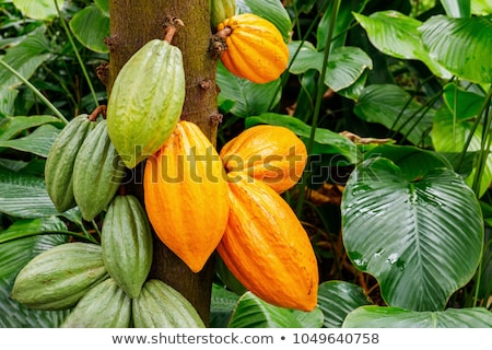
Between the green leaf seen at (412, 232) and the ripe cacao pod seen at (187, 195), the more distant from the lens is the green leaf.
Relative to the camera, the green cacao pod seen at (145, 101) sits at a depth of 955 millimeters.
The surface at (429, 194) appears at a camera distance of 1427 millimeters.
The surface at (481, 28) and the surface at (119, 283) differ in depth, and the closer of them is the surface at (119, 283).
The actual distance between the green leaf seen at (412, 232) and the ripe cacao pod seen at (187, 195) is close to 507 millimeters.
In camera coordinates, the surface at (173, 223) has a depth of 993 millimeters.
